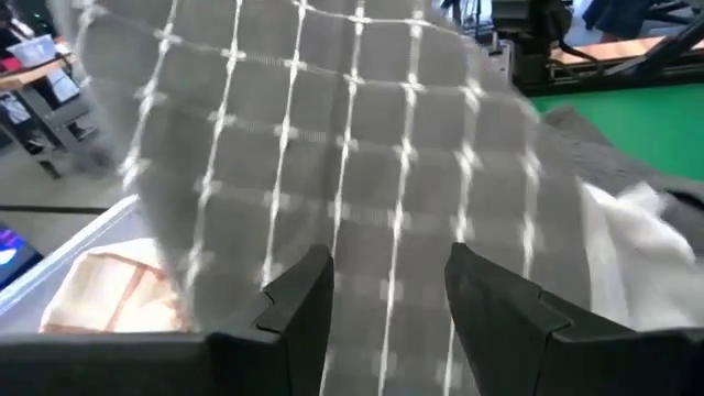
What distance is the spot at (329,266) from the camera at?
9.1 cm
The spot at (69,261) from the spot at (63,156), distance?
380.8 cm
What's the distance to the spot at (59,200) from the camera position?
286.3 cm
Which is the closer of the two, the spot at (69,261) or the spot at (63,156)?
the spot at (69,261)
